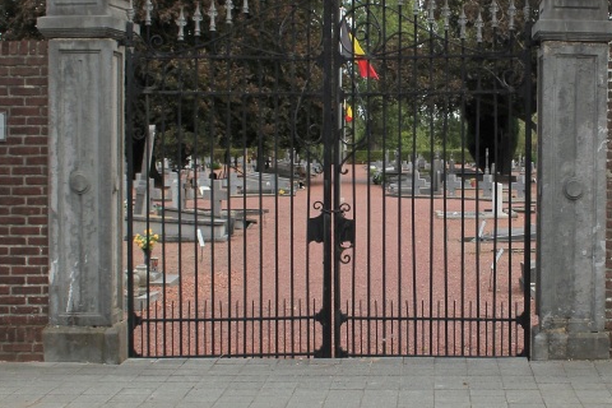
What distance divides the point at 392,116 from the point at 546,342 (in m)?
17.1

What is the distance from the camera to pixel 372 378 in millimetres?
7711

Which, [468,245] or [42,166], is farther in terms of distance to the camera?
[468,245]

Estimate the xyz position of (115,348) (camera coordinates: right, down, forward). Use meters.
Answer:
(-1.52, 1.15, 8.31)

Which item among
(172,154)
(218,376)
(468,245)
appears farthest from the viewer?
(172,154)

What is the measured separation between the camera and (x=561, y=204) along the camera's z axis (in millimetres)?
7957

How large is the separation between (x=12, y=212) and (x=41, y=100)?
0.93 m

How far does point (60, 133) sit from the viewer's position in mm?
8253

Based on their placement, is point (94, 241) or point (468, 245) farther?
point (468, 245)

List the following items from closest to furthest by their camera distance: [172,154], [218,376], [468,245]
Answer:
1. [218,376]
2. [468,245]
3. [172,154]

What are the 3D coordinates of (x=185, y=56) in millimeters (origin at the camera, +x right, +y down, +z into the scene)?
(-931, -1143, 7929)

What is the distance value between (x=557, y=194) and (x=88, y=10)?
13.1 feet

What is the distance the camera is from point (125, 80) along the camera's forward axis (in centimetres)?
854

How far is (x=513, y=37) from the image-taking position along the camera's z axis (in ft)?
26.5

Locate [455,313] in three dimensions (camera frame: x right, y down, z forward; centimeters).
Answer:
(154, 111, 1042)

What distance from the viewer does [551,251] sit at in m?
8.00

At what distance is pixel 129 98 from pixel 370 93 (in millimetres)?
2106

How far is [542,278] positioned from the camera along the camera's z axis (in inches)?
318

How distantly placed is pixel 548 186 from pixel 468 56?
121 centimetres

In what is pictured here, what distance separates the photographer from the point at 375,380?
7.63 m

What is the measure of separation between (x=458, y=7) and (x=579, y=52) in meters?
16.7

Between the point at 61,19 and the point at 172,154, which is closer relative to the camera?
the point at 61,19

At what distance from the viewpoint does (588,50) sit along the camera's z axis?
781cm
